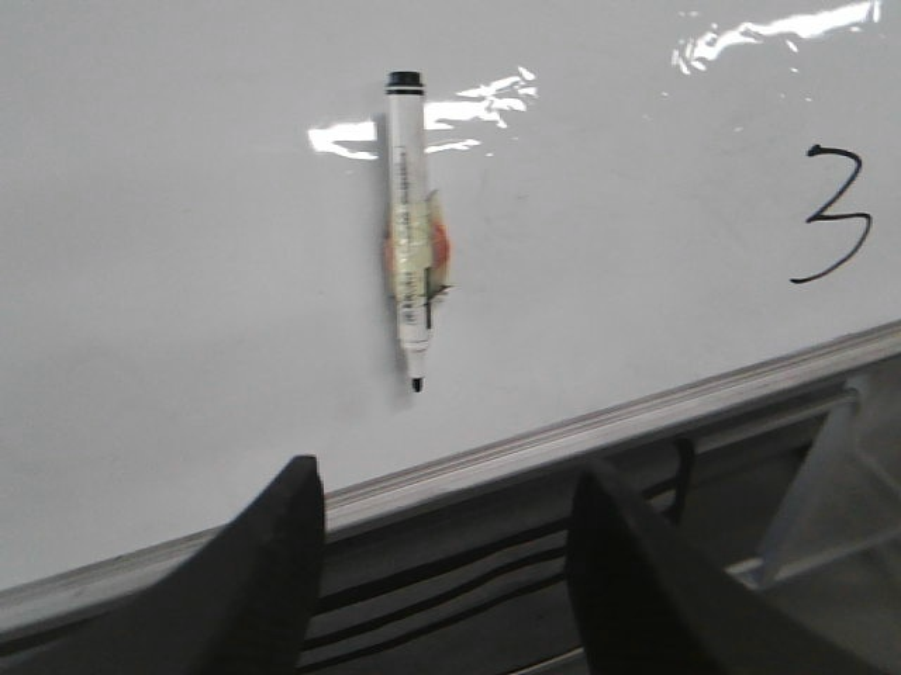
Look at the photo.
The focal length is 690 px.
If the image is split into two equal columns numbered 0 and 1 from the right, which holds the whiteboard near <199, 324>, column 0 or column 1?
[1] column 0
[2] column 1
[2] column 1
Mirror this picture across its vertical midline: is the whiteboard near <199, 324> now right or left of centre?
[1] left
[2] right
[2] right
